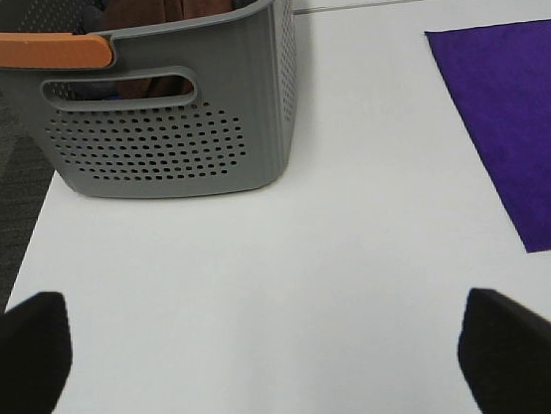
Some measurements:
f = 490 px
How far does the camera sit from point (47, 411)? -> I'd say 4.3 inches.
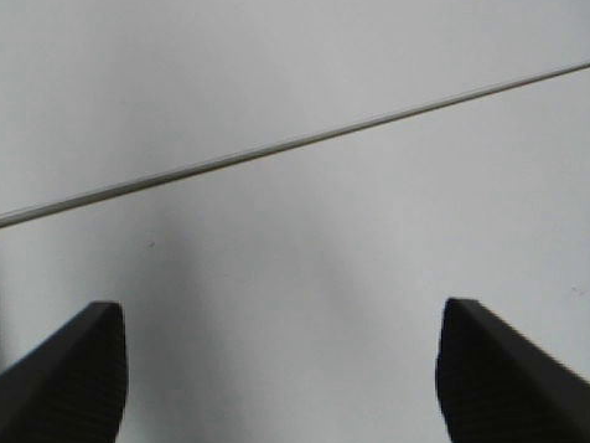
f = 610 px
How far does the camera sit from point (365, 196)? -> I'd say 14.3 inches.
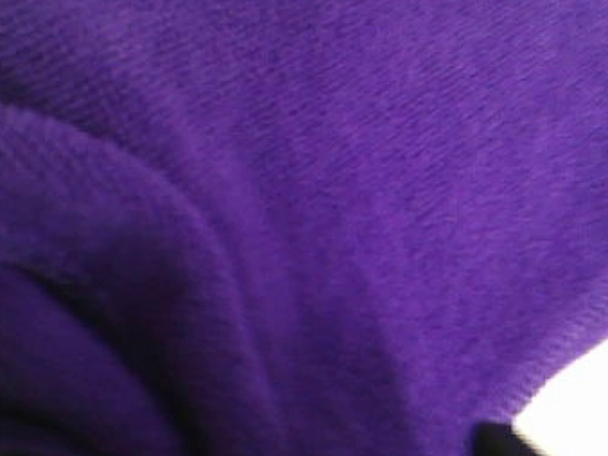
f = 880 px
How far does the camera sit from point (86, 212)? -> I'd say 3.8 inches.
